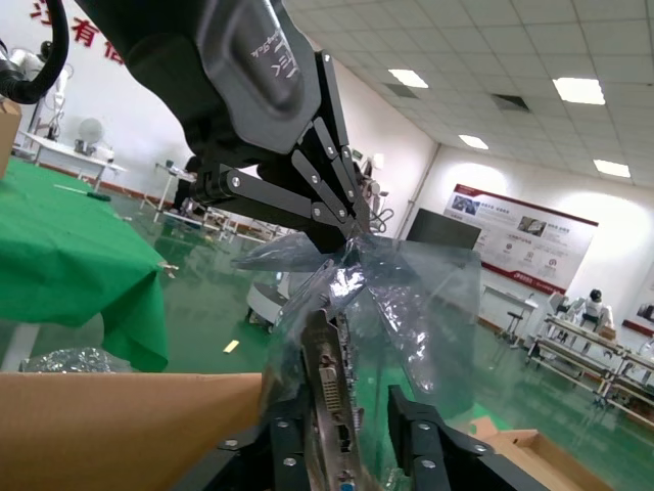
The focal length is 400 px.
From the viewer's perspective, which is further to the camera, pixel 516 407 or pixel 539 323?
pixel 539 323

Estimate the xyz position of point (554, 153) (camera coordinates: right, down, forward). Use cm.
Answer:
(421.8, -176.4, 743.9)

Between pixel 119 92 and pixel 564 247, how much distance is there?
7.907m

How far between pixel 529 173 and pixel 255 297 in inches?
282.48

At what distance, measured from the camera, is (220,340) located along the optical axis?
265.0 cm

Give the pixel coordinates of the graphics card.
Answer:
(333,400)

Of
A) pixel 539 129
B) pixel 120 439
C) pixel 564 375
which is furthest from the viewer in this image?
pixel 539 129

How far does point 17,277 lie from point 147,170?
5714 mm

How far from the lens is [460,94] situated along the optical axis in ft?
22.230

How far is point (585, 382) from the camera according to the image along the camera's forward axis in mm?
5915

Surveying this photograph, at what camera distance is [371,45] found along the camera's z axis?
6.449 m

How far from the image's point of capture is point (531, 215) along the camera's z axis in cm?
786.2

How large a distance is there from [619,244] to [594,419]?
12.575 ft

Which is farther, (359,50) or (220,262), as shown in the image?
(359,50)

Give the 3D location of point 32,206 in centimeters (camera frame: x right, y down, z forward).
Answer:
(-98.1, -13.9, 130.7)

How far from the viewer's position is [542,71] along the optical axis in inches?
201.04

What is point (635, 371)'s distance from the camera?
18.183 feet

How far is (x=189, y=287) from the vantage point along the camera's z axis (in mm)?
3371
